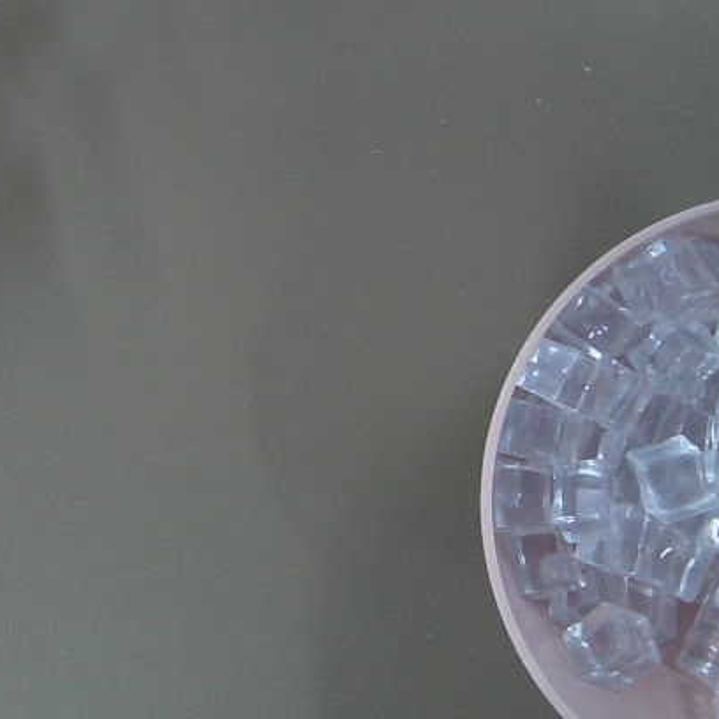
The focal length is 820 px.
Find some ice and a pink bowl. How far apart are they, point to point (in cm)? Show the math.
Ice: at (608, 645), depth ≈ 29.3 cm
Pink bowl: at (663, 702), depth ≈ 29.8 cm
Offset across the image ≈ 3.1 cm
Depth offset = 29.8 - 29.3 = 0.5 cm
Total distance = √(offset across the image² + depth offset²) = √(3.1² + 0.5²) = 3.1 cm
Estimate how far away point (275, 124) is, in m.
0.36
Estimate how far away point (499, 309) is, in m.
0.36
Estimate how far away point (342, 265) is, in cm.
36.0
